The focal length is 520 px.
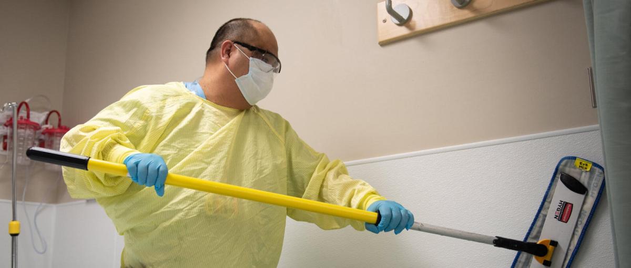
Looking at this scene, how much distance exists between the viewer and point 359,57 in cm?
188

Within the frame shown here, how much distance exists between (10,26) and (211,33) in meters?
1.17

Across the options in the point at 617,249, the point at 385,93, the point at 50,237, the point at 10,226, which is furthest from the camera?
the point at 50,237

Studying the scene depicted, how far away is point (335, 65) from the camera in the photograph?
1926mm

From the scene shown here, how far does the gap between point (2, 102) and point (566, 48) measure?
253 cm

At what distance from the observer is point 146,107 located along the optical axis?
4.83 feet

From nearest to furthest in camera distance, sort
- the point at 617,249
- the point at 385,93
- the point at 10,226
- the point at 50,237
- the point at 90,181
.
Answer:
the point at 617,249
the point at 90,181
the point at 385,93
the point at 10,226
the point at 50,237

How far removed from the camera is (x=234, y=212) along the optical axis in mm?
1425

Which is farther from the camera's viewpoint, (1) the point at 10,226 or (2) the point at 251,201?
(1) the point at 10,226

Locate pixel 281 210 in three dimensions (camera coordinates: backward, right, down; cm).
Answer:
(-155, -10, 23)

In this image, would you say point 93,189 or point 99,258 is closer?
point 93,189

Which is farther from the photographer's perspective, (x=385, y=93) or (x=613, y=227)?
(x=385, y=93)

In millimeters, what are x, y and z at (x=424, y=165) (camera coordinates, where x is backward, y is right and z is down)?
(-1639, 347, 100)

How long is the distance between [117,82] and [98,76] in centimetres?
17

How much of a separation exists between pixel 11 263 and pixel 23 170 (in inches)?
19.3

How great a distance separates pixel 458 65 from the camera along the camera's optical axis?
65.4 inches

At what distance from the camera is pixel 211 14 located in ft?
7.75

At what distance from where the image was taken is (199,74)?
7.52ft

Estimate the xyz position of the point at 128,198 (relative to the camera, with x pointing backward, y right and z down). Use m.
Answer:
(-1.41, -0.51, 0.18)

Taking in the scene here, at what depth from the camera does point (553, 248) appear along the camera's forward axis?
55.1 inches

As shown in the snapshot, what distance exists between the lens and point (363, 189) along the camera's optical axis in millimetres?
1487

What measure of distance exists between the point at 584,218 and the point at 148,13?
217 cm

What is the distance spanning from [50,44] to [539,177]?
2.58 m
